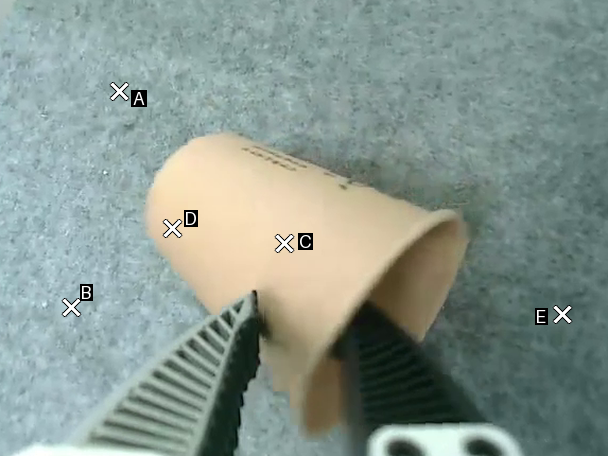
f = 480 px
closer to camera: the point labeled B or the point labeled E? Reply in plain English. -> The point labeled B and the point labeled E differ in depth, and the closer of them is the point labeled E.
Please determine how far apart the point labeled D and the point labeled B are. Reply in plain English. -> A straight line from the point labeled D to the point labeled B would be 7.2 centimetres long.
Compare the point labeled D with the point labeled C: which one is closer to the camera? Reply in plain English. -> For the point labeled D versus the point labeled C, closer to the camera is the point labeled C.
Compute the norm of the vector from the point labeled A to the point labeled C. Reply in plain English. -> Straight-line distance, the point labeled A to the point labeled C: 13.2 centimetres.
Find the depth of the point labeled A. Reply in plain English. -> The distance between the lens and the point labeled A is 21.4 centimetres.
